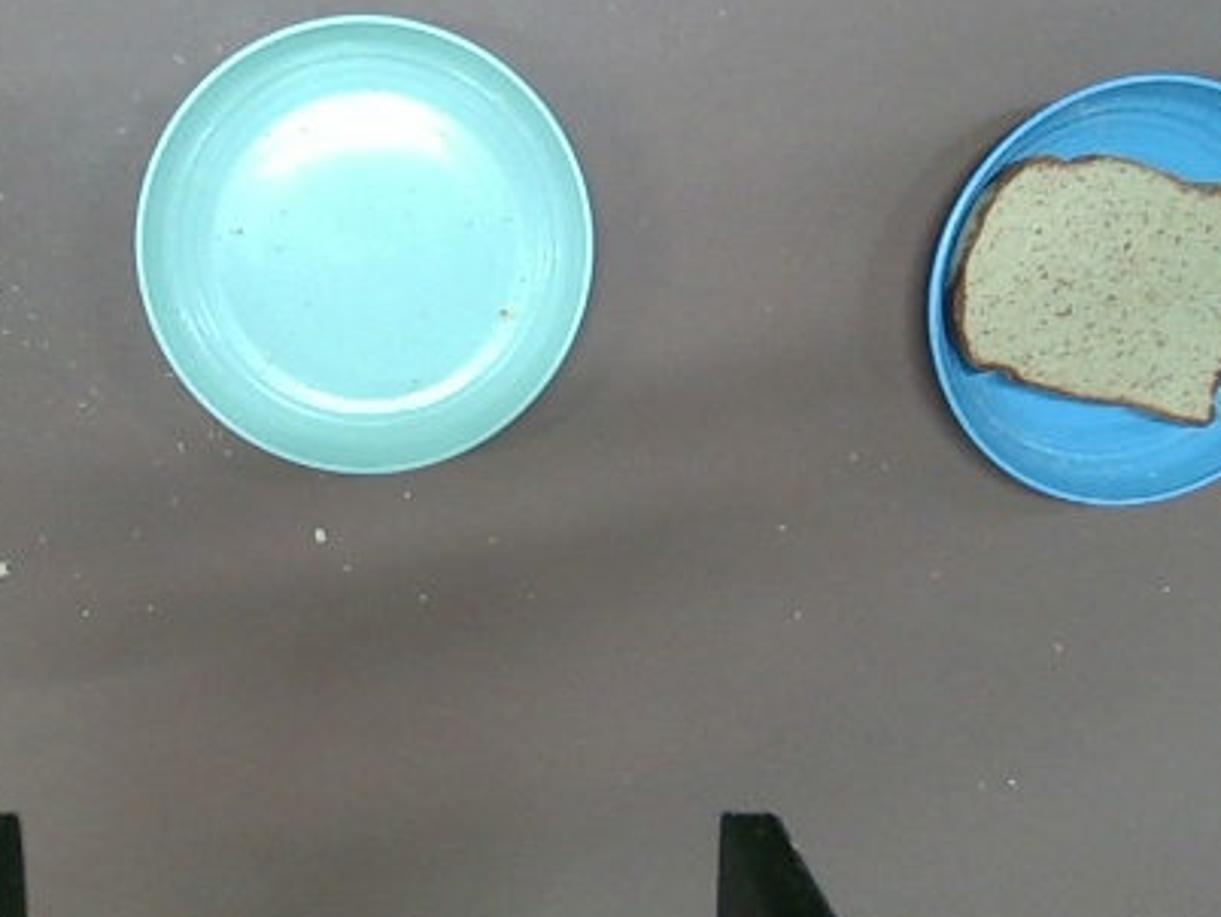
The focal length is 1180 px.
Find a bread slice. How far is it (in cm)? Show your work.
Position in the image: (1104, 280)
Edge pixels: (1081, 395), (1135, 165)
Size in pixels = √((1135 − 1081)² + (395 − 165)²) = 236 px
True size ≈ 10.6 cm
Depth = focal length × true size / size in pixels = 1180 × 10.6 / 236 = 53.0 cm
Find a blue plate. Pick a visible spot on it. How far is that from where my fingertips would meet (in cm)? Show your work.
Where the fingertips would meet: pixel (376, 837), depth ≈ 16.4 cm
Blue plate: pixel (1201, 129), depth ≈ 54.1 cm
Ahead = object depth − fingertip depth = 54.1 − 16.4 = 37.7 cm
Right of the fingertips ≈ 35.8 cm
Down from the fingertips ≈ -18.4 cm
Straight-line distance = √(ahead² + right² + down²) = √(37.7² + 35.8² + (-18.4)²) = 55.1 cm
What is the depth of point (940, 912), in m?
0.611
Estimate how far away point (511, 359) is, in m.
0.537
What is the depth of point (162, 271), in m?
0.514
